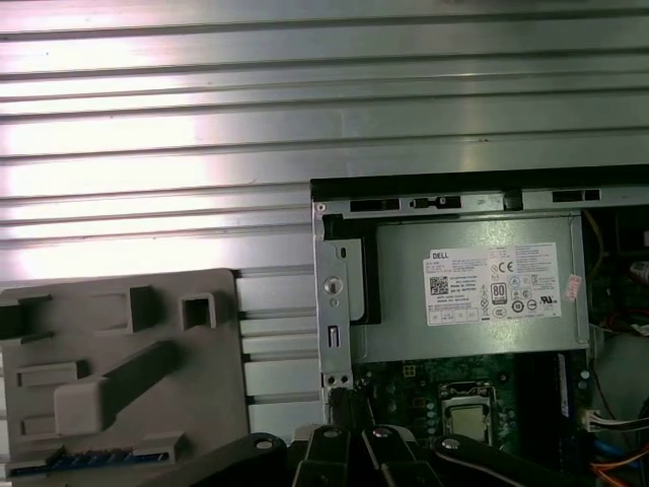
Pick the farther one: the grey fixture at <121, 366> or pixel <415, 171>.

Looks like pixel <415, 171>.

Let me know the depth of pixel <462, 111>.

It's about 391 mm away.

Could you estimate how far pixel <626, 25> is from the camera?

Estimated at 397 mm.

